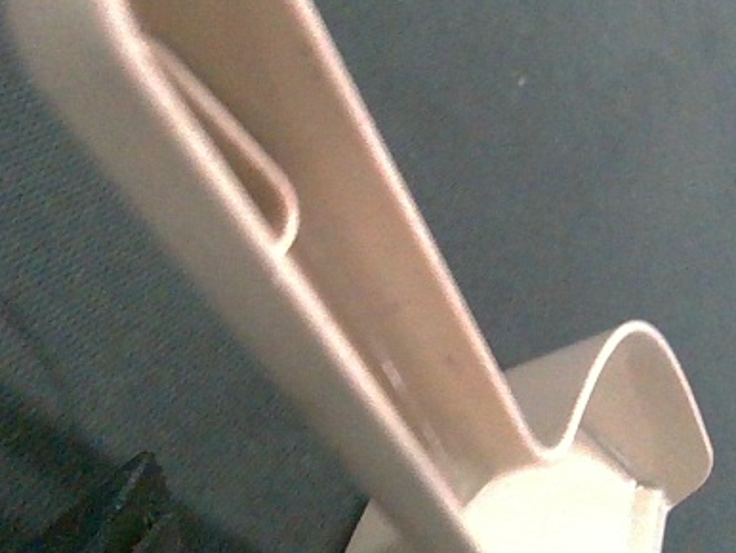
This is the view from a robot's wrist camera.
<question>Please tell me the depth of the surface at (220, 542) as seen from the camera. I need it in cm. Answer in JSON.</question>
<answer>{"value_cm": 17.6}</answer>
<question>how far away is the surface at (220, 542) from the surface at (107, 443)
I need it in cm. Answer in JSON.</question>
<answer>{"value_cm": 3.5}</answer>
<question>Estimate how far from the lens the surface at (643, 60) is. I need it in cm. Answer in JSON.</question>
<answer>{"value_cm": 47.0}</answer>
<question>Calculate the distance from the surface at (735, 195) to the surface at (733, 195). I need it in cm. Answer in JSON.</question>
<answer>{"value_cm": 0.5}</answer>
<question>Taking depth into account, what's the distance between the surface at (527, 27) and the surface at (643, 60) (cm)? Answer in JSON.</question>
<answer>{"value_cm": 15.0}</answer>
